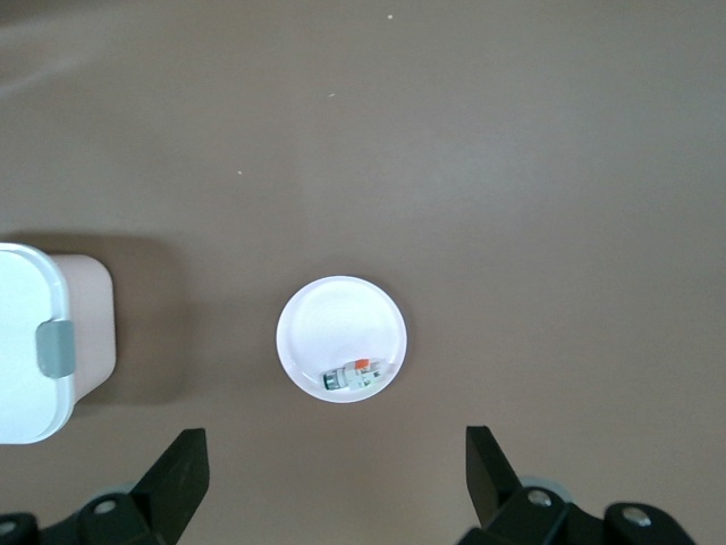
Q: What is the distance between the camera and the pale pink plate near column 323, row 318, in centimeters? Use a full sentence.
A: The pale pink plate near column 323, row 318 lies at roughly 63 cm from the camera.
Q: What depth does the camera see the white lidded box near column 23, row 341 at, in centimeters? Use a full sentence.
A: The white lidded box near column 23, row 341 lies at roughly 50 cm from the camera.
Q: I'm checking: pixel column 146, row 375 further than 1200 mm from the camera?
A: No
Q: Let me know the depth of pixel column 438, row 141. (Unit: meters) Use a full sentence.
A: Pixel column 438, row 141 sits 0.60 m from the camera.
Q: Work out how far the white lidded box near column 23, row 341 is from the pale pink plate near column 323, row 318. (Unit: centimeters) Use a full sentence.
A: The white lidded box near column 23, row 341 and the pale pink plate near column 323, row 318 are 36 cm apart.
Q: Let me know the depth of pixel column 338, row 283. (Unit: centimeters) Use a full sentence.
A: From where the picture was taken, pixel column 338, row 283 is about 62 cm away.
